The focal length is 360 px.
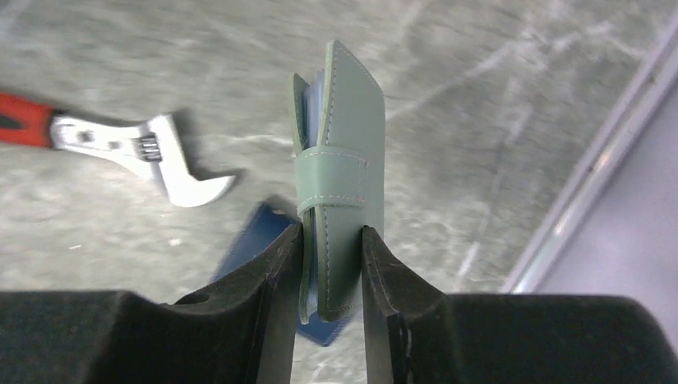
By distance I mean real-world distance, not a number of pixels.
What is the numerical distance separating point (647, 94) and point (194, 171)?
34.3 cm

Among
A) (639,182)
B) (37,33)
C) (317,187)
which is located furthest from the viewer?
(639,182)

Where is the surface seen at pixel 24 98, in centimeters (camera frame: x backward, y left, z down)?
(-25.5, 22.4, -6.7)

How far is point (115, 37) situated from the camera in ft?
0.802

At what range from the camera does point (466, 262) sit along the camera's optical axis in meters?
0.288

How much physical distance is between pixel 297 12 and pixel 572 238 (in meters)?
0.278

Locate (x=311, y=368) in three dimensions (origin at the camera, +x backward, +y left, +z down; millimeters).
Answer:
(-314, 24, 155)

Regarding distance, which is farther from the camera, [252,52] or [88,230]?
[88,230]

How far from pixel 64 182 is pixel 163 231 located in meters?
0.081

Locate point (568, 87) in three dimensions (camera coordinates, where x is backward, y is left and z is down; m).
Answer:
(-0.252, -0.166, -0.076)

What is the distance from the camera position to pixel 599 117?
25.8 cm

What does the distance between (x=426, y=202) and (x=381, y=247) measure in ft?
0.548

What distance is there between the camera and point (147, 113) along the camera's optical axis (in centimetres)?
25.8

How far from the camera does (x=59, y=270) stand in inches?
11.39

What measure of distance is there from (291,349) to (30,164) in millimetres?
276

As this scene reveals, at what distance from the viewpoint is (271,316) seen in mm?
78

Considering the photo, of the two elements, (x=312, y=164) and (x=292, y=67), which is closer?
(x=312, y=164)

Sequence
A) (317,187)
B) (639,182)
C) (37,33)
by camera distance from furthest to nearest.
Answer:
1. (639,182)
2. (37,33)
3. (317,187)

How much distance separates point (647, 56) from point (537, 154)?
0.327ft

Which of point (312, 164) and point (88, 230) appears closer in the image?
point (312, 164)

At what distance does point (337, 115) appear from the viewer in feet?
0.445

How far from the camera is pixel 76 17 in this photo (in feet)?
0.792

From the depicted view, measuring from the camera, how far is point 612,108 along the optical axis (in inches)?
10.09
